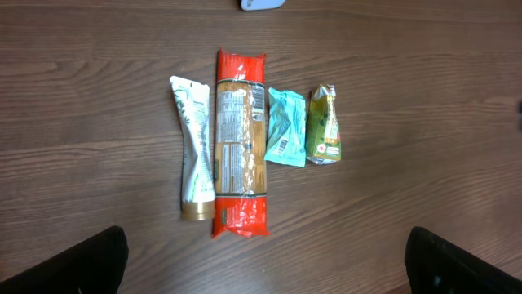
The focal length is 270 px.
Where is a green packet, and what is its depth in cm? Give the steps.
Pixel: (323, 138)
Edges: (323, 85), (323, 163)
Size in the image = 163 - 85 = 78 px
Actual size ≈ 13.6 cm
Depth = focal length · actual size / size in the image = 270 · 13.6 / 78 = 47.1 cm
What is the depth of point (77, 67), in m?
0.391
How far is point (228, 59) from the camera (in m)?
0.430
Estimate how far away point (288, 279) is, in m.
0.446
